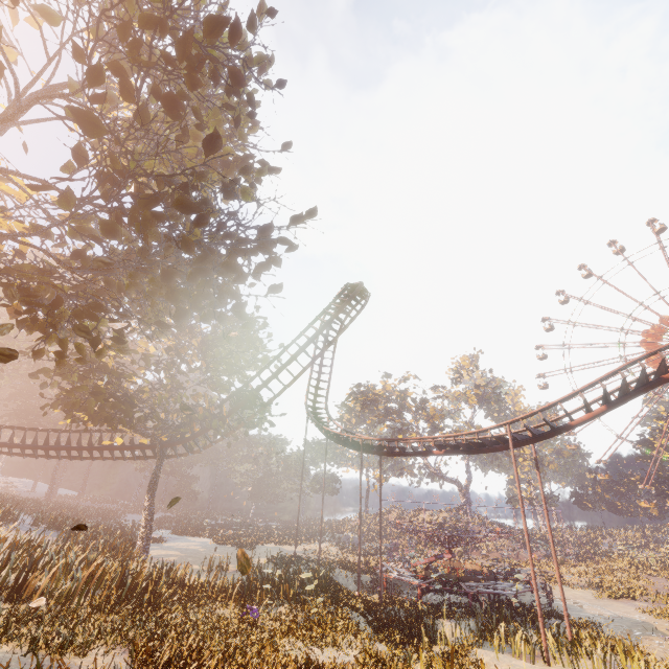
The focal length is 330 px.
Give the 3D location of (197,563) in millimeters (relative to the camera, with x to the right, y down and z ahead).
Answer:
(-10062, 16795, 24484)

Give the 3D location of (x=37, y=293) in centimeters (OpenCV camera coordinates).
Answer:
(-687, -95, 773)

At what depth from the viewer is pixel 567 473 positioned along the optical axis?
75.5 metres

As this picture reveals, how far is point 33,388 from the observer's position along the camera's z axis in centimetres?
5334

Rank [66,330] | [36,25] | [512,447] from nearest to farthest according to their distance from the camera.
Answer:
[66,330], [36,25], [512,447]

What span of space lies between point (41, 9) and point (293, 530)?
55099mm

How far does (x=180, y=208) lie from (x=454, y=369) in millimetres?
74311

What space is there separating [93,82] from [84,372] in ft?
66.8

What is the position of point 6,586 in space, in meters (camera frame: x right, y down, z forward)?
(-9.02, 6.95, 9.21)

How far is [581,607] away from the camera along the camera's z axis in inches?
894

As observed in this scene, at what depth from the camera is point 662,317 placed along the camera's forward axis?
160 feet

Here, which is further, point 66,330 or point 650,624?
point 650,624

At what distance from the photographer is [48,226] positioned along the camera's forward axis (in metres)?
6.00

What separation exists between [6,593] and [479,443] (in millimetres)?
20479

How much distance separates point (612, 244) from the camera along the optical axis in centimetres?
5712

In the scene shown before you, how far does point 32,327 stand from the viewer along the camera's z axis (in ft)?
29.6

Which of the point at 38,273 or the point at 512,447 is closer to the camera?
the point at 38,273

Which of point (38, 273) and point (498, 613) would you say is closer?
point (38, 273)

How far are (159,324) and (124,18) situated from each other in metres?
7.20

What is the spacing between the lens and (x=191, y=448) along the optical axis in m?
27.8

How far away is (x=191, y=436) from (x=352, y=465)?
6061cm

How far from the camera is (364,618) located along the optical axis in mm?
15906

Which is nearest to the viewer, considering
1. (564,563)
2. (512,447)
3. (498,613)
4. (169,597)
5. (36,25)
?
(36,25)
